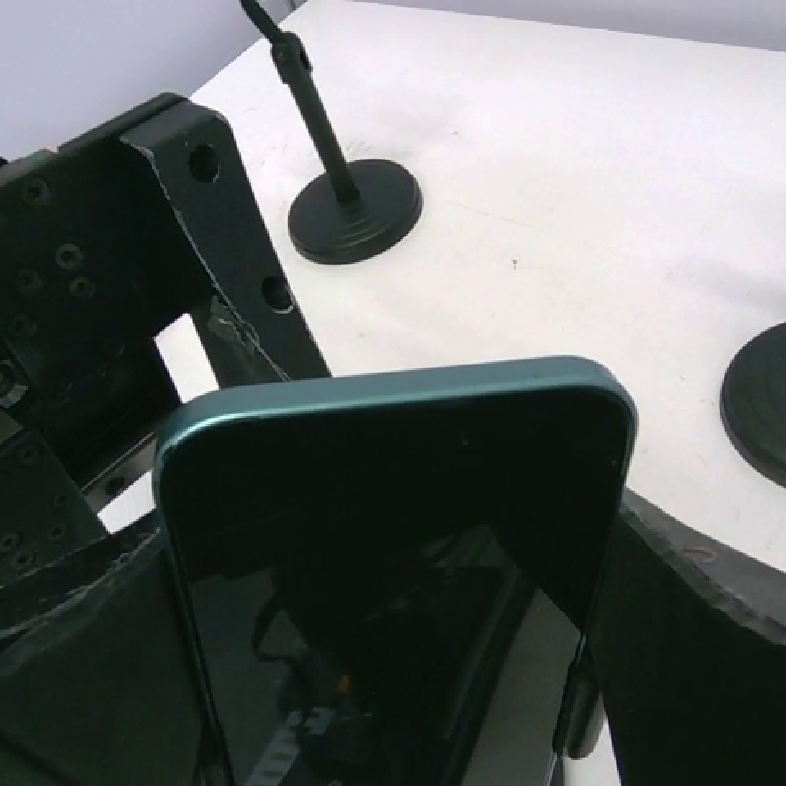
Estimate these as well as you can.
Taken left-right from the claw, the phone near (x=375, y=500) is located 0.5 cm to the left.
